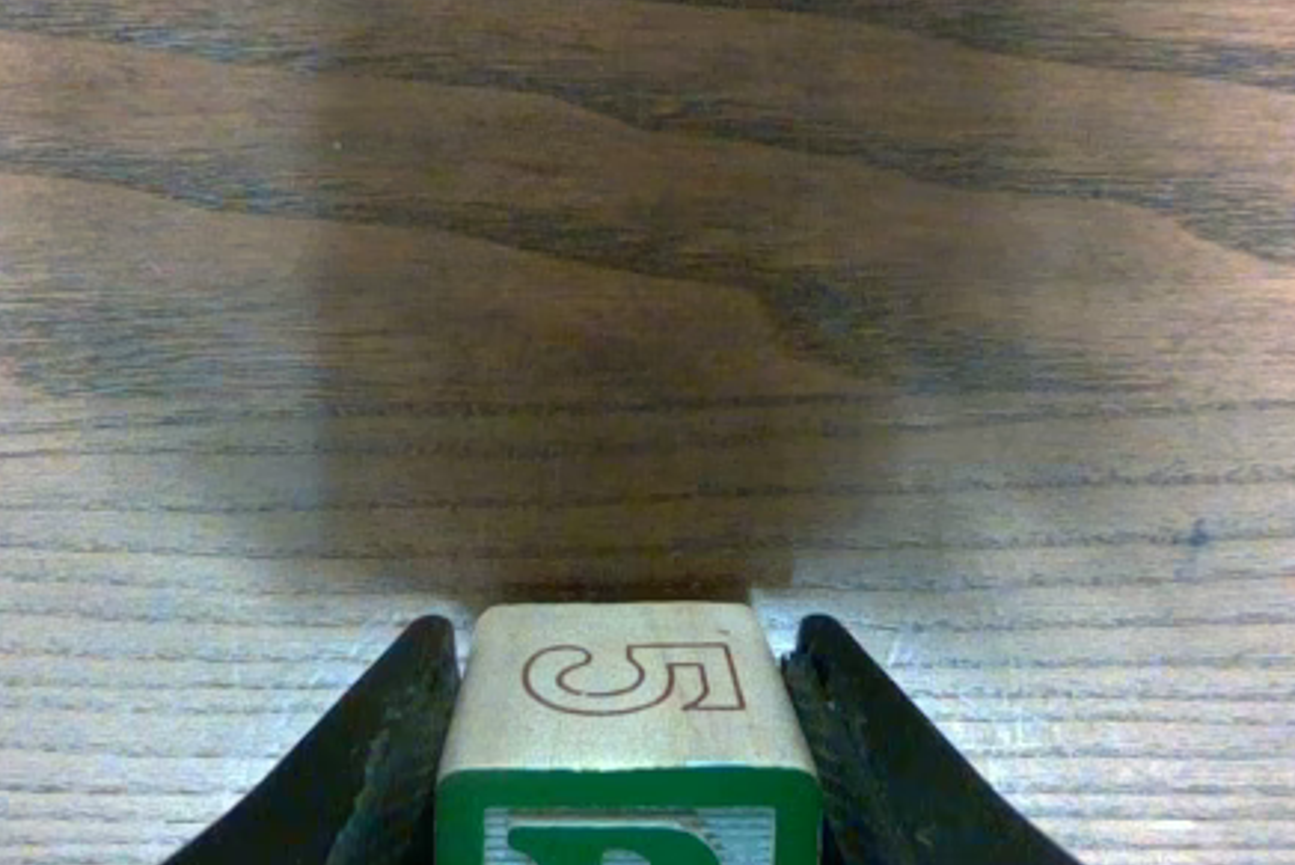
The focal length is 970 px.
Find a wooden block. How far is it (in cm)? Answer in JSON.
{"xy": [625, 750], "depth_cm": 7.4}
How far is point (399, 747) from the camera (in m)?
0.072
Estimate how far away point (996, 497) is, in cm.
10.5
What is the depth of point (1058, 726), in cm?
11.0
